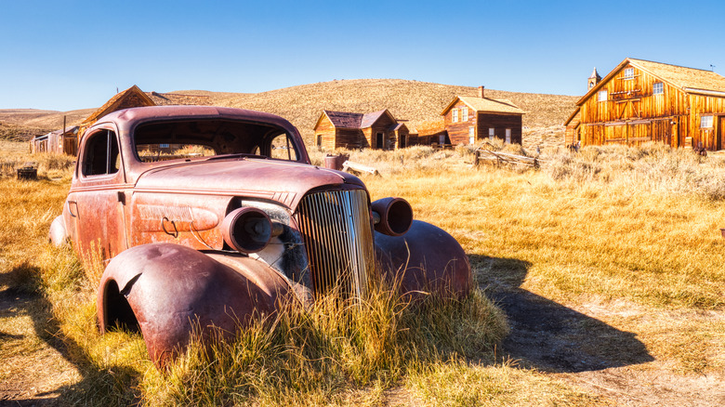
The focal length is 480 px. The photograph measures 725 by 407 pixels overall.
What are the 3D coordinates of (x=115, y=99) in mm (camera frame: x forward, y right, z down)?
(27109, -14036, -5894)

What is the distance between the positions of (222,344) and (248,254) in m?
0.65

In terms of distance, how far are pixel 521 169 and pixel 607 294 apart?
11.9m

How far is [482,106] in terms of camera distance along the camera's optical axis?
1598 inches

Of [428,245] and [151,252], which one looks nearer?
[151,252]

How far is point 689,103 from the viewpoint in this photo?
27.1 m

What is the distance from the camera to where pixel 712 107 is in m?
26.1

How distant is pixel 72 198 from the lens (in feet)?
16.3

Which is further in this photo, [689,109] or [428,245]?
[689,109]

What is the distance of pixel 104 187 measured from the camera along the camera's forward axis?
13.8ft

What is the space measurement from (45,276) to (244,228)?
339 cm

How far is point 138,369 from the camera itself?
116 inches

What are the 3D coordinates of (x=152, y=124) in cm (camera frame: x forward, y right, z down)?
(434, -191, -72)

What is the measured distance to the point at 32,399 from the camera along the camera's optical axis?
2912mm

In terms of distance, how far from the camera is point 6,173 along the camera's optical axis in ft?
56.4

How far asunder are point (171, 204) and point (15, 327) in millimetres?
2046

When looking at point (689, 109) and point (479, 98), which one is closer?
point (689, 109)

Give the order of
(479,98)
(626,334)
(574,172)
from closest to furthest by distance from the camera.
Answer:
1. (626,334)
2. (574,172)
3. (479,98)

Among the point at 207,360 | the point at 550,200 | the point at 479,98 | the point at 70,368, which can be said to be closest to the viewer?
the point at 207,360

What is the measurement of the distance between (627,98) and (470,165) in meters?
17.5

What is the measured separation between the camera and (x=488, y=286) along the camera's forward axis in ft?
17.4

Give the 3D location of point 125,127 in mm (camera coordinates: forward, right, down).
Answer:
(4023, -1997, -639)

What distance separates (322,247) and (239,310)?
2.03ft
